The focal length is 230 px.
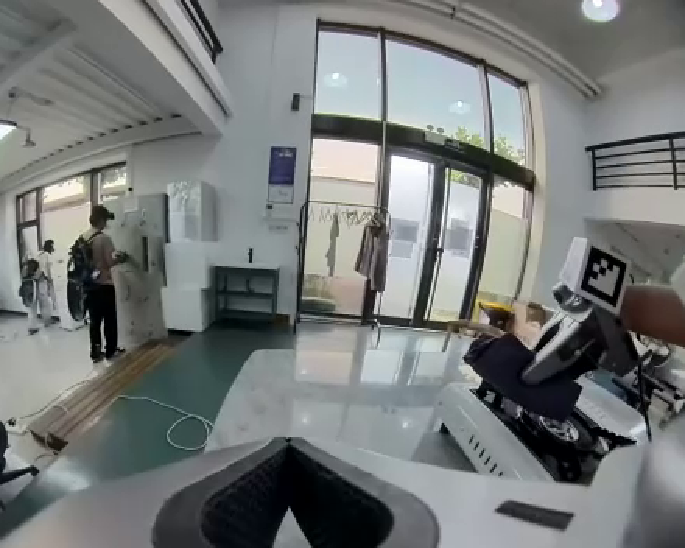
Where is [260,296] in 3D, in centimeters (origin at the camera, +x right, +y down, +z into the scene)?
(-92.6, 24.1, 257.0)

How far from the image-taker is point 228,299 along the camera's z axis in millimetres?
2591

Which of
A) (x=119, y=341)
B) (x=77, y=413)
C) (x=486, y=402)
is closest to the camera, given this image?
(x=486, y=402)

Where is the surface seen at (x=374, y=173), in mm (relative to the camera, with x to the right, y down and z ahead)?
(432, -1286, 3070)

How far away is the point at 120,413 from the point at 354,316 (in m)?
2.798

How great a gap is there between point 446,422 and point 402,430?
7.1cm

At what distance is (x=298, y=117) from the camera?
8.500 ft

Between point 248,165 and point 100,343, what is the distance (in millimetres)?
2600

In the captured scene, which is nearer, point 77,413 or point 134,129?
point 77,413

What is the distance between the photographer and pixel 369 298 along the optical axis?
3197 mm

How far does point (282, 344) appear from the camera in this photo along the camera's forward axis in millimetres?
2193

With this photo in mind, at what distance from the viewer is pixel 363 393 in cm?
42.8

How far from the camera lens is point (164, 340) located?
2.063 m

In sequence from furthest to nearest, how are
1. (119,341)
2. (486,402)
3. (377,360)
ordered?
(119,341) → (377,360) → (486,402)

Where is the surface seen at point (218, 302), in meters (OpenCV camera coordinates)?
(-1.356, 0.284, 2.344)

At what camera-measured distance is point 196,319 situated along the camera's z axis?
7.025 feet

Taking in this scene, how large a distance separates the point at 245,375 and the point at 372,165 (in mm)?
3144

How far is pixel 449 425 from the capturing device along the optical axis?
301mm

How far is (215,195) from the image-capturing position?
248.1cm

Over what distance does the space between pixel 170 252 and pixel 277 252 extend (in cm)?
119.5

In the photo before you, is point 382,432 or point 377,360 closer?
point 382,432

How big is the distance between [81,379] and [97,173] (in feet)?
10.305
